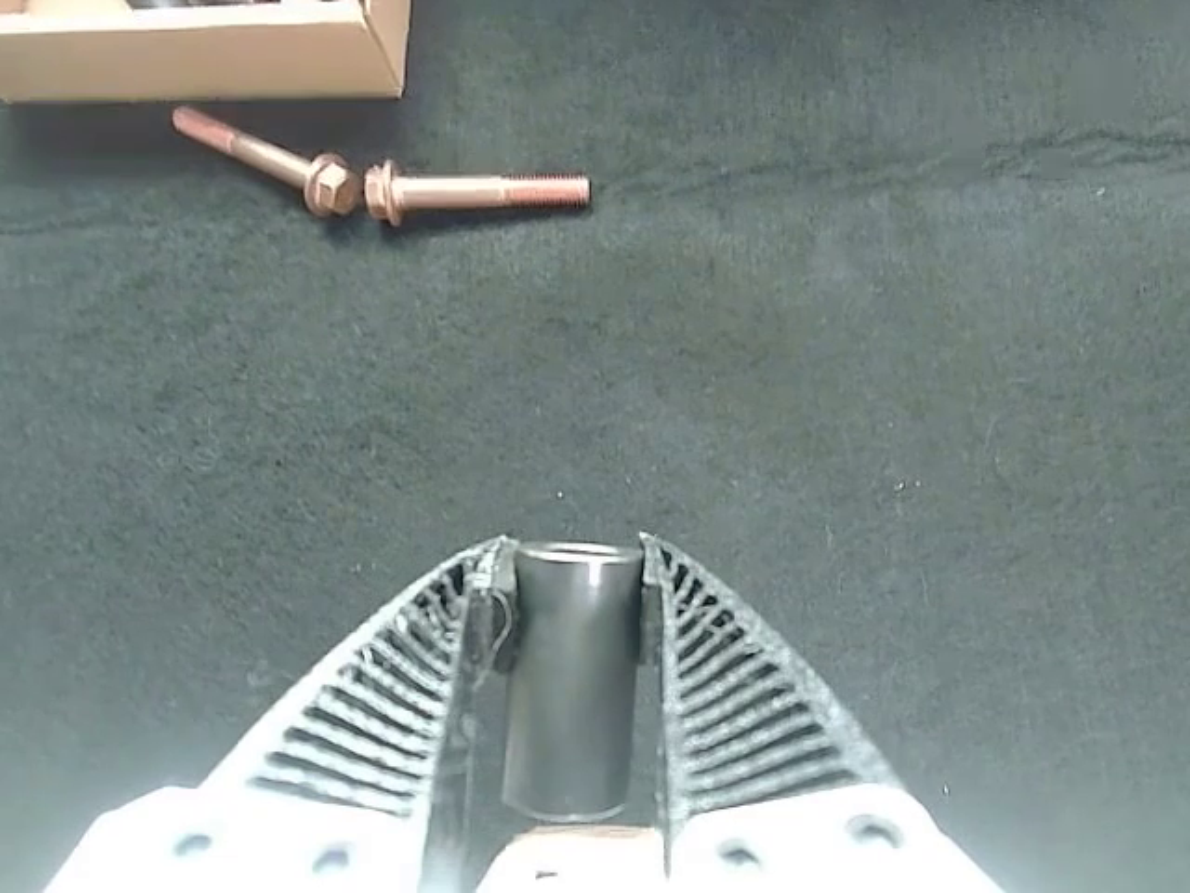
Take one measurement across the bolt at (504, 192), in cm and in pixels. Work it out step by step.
True size ≈ 7.7 cm
Endpoints: (365, 192), (588, 192)
Apparent size = 588 - 365 = 223 px
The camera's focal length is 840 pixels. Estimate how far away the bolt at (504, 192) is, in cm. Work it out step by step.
Distance from the camera = focal length * true size / apparent size = 840 * 7.7 / 223 = 29.0 cm
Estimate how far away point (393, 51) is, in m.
0.294
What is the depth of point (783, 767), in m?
0.089
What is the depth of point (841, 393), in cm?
27.5
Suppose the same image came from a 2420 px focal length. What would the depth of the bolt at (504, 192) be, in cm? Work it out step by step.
Distance from the camera = focal length * true size / apparent size = 2420 * 7.7 / 223 = 83.6 cm
